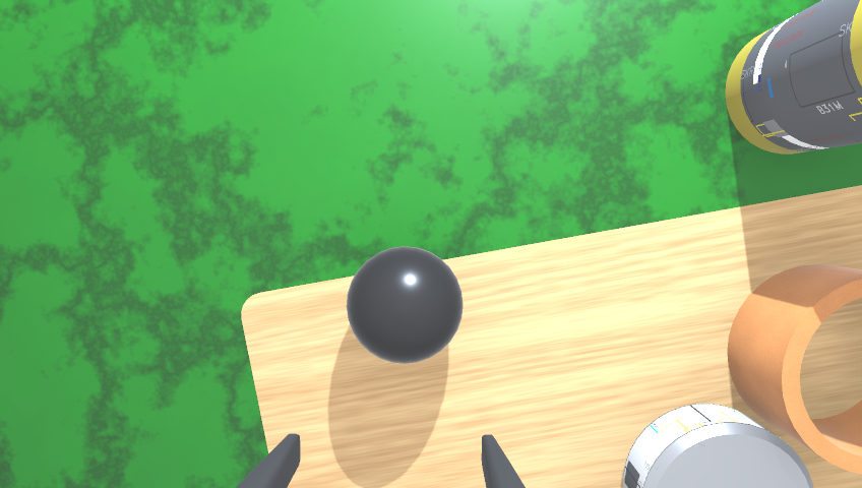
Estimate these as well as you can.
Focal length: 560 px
### What is the depth gap between the gripper fingertips and the roll of tape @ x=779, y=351, along the approach direction only?
roughly 129 mm

### In the gripper frame, how far must I translate up or down so I'm aligned with the ball?
up by 9 mm

### You're trying to reach the roll of tape. Move left or right?
right

### Gripper-frame vertical error to point x=1, y=11?
up by 154 mm

### wrist cam: point x=195, y=26 above or below the jaws' center line, how far
up by 145 mm

### Euclidean distance, fingertips → point x=547, y=164?
roughly 204 mm

